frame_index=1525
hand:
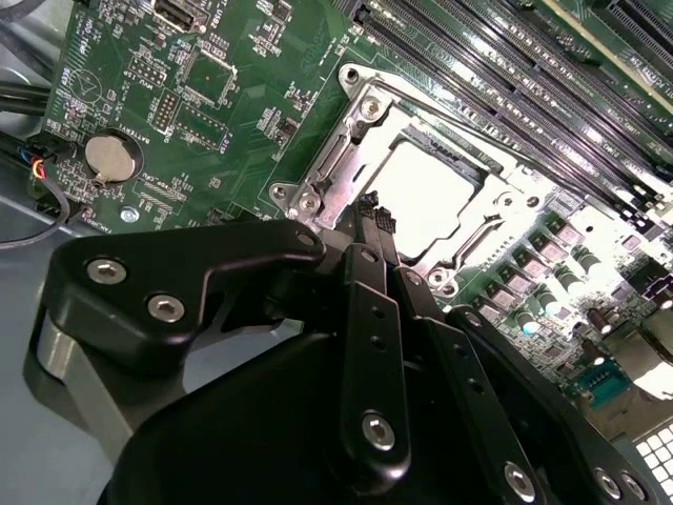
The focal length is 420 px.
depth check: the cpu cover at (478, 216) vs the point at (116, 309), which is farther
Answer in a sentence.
From the camera's viewpoint, the farther of the cpu cover at (478, 216) and the point at (116, 309) is the cpu cover at (478, 216).
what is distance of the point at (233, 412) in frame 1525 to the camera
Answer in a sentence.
In camera coordinates, the point at (233, 412) in frame 1525 has a depth of 6.4 centimeters.
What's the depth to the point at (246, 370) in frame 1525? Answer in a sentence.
The point at (246, 370) in frame 1525 sits 7.3 centimeters from the camera.
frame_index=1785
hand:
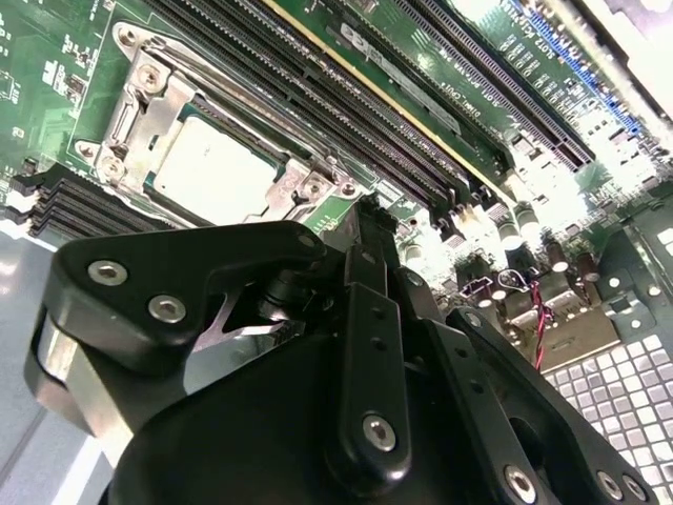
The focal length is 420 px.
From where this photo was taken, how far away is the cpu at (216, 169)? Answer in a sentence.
From the lens, the cpu at (216, 169) is about 16.2 centimeters away.
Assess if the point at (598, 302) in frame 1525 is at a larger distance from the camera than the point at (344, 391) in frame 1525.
yes
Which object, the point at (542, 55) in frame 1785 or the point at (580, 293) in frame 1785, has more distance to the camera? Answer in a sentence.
Between the point at (542, 55) in frame 1785 and the point at (580, 293) in frame 1785, the greater distance from the camera belongs to the point at (580, 293) in frame 1785.
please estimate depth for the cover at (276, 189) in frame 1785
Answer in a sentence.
From the lens, the cover at (276, 189) in frame 1785 is about 16.7 centimeters away.
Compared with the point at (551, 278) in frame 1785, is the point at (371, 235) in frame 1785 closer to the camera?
yes
